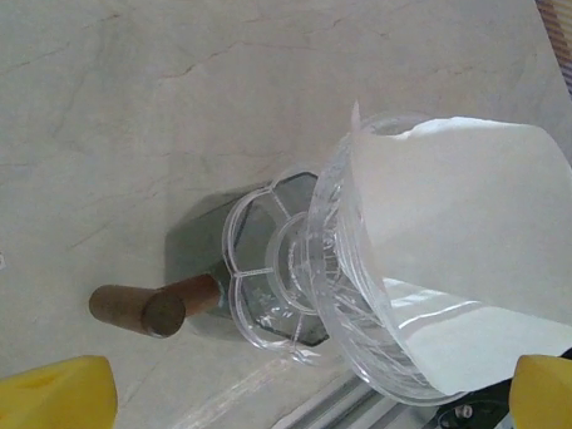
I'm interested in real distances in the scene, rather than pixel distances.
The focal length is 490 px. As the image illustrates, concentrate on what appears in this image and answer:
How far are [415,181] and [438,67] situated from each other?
0.342 metres

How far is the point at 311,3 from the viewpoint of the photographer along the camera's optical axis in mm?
384

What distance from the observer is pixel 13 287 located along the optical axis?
26.2 cm

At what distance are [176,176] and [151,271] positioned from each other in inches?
2.40

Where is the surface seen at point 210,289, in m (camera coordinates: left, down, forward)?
(0.035, 0.034, 0.231)

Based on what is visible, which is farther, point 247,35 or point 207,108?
point 247,35

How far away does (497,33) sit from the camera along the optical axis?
1.653 ft

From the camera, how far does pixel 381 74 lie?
41.2 centimetres

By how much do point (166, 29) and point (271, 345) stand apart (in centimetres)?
21.7

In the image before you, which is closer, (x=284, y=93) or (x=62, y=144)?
(x=62, y=144)

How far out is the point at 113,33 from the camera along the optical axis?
304 millimetres

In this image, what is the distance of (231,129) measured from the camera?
0.336 metres

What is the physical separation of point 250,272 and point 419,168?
0.095 m

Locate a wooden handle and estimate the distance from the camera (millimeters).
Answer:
[147,309], 202 millimeters

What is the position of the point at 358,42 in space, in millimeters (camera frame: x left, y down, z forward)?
(-60, -144, 403)

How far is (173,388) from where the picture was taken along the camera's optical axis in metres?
0.295

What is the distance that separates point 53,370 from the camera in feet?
0.282

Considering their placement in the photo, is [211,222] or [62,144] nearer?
[62,144]
